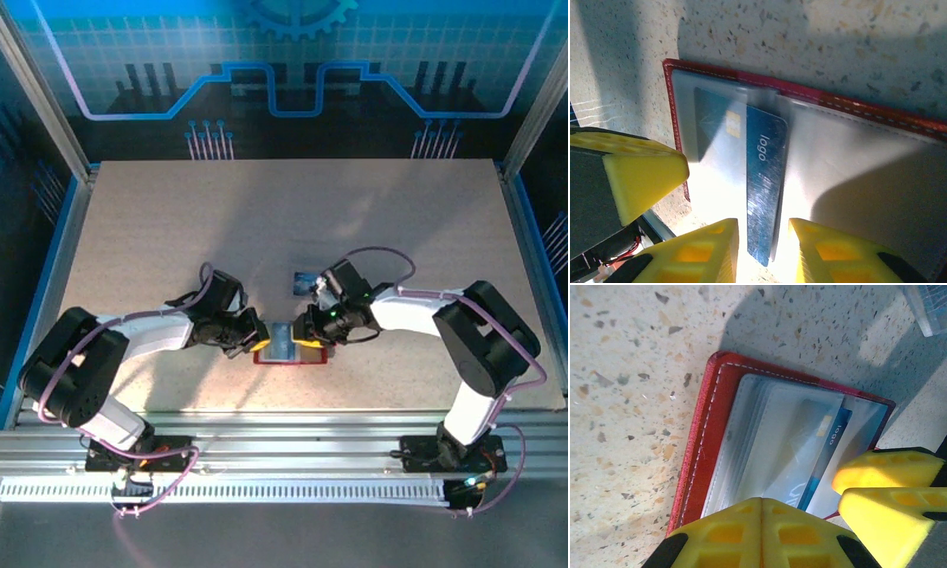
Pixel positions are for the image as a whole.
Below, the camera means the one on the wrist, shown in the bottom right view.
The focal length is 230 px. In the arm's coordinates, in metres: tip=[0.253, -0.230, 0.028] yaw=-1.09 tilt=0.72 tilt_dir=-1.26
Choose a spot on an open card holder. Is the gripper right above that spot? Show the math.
Open card holder: at (701, 450)
Going straight down, the gripper lands at: (751, 500)
Offset right in the image ≈ -0.016 m
Offset up in the image ≈ 0.033 m
Image right, in the arm's axes = (cos(yaw), sin(yaw)) = (cos(-1.09), sin(-1.09)) = (0.462, -0.887)
Image up, in the arm's axes = (-sin(yaw), cos(yaw)) = (0.887, 0.462)
Move = offset right × image right + offset up × image up = -0.016 × (0.462, -0.887) + 0.033 × (0.887, 0.462) = (0.022, 0.029) m
Target = tip + move = (0.253, -0.230) + (0.022, 0.029) = (0.275, -0.201) m
Distance to move = √(0.022² + 0.029²) = 0.036 m
Lined up (within 0.02 m)? 0.036 ≥ 0.02, so no
